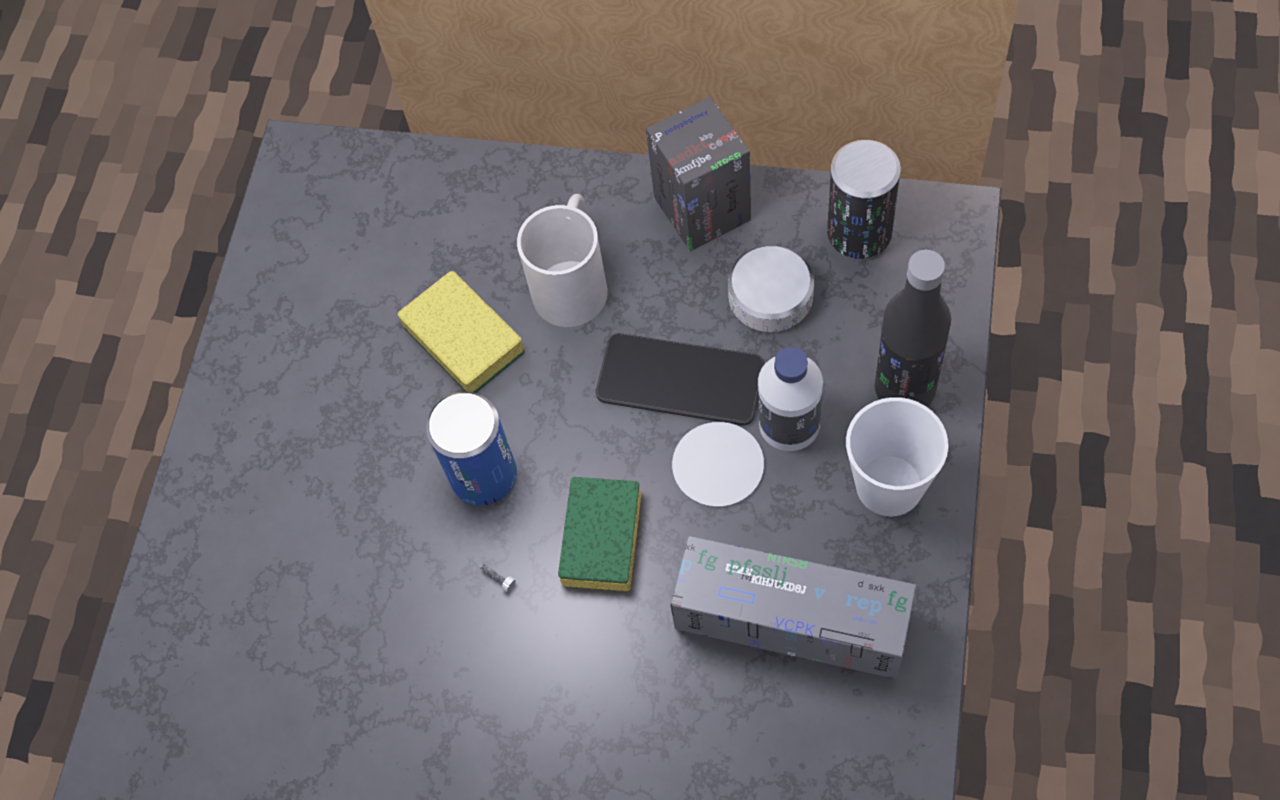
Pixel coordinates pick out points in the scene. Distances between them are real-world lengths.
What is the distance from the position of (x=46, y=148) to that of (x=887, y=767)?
6.931 feet

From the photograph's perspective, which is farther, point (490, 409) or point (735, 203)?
point (735, 203)

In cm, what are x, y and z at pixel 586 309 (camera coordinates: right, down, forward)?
(-5.3, -9.0, 156.5)

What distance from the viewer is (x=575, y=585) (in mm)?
1459

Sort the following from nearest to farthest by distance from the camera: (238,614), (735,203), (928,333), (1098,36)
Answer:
(928,333)
(238,614)
(735,203)
(1098,36)

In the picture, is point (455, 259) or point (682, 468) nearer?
point (682, 468)

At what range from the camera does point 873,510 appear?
4.823 feet

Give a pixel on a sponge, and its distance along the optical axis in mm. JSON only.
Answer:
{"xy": [461, 333], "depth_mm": 1557}

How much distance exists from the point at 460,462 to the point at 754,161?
37.28 inches

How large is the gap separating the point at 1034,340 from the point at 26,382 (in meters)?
1.673

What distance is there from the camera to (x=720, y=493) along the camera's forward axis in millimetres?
1490

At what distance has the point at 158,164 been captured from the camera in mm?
2814

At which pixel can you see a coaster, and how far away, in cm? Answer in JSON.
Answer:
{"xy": [718, 464], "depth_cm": 150.3}

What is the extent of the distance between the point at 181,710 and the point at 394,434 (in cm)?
32.6

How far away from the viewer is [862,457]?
4.827 feet

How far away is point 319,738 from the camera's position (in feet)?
4.660

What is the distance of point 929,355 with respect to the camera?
4.624 feet

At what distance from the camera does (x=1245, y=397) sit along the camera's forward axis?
2.459 meters

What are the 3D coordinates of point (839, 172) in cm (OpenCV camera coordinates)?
(19.0, -21.7, 149.7)
